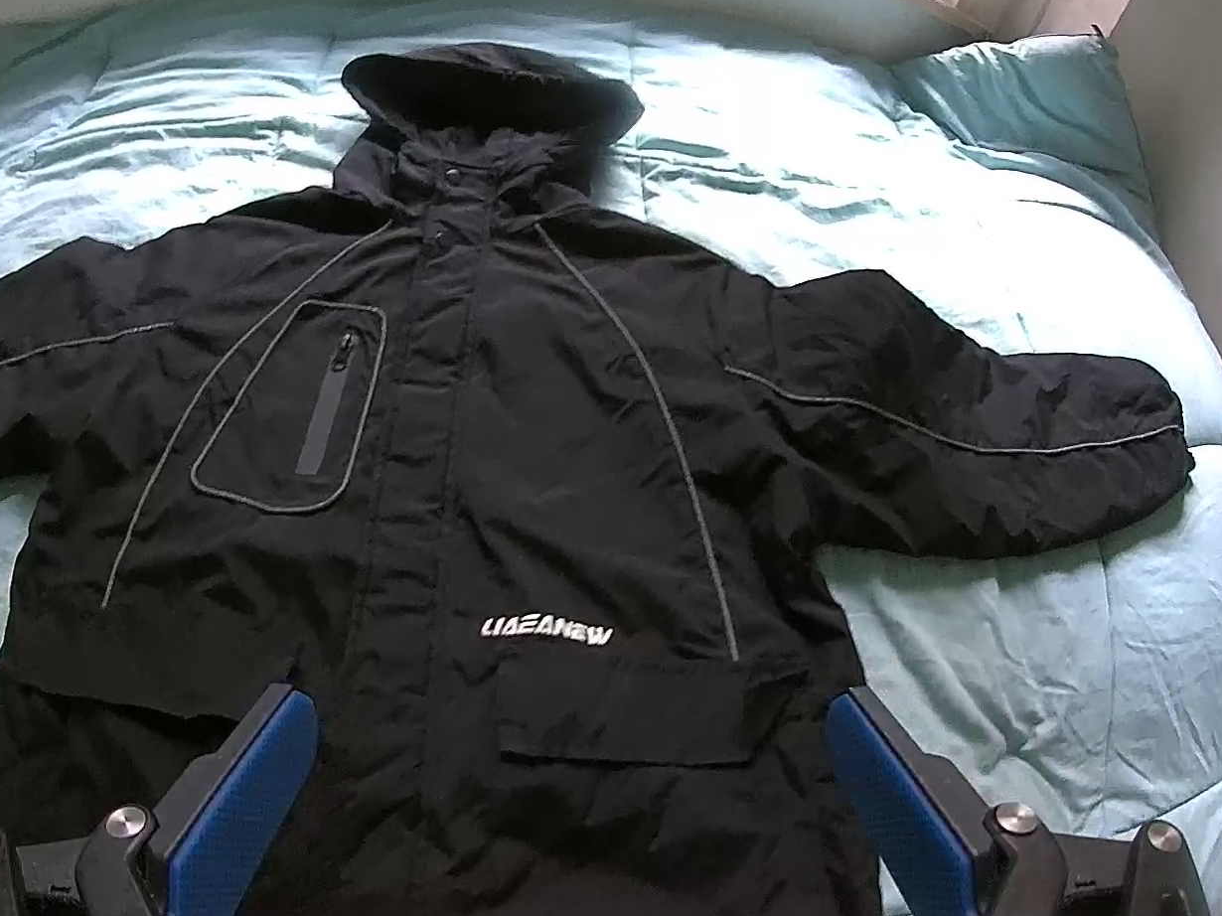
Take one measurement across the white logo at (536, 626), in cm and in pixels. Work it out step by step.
Physical size ≈ 7.1 cm
Edge pixels: (482, 622), (613, 632)
Size in the image = √((613 − 482)² + (632 − 622)²) = 131 px
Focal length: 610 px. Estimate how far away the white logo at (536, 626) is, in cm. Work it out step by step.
Distance from the camera = focal length × physical size ÷ size in the image = 610 × 7.1 ÷ 131 = 33.1 cm
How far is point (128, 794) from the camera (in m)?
0.235
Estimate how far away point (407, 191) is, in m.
0.458
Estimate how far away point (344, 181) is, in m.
0.463
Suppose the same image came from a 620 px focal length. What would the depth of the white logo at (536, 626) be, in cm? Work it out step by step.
Distance from the camera = focal length × physical size ÷ size in the image = 620 × 7.1 ÷ 131 = 33.6 cm
